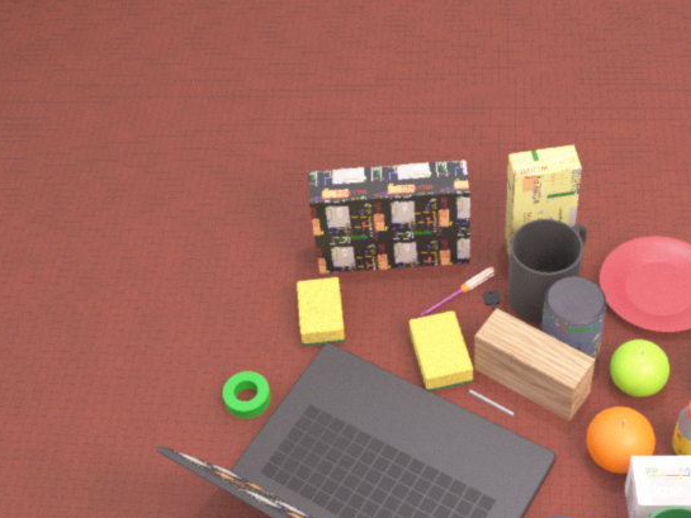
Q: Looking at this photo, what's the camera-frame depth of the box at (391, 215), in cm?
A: 156 cm
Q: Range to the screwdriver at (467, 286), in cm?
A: 161 cm
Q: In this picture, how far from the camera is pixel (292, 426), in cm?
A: 149 cm
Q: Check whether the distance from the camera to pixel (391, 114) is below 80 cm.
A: no
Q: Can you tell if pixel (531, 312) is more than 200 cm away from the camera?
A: no
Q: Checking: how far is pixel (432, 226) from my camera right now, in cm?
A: 158 cm
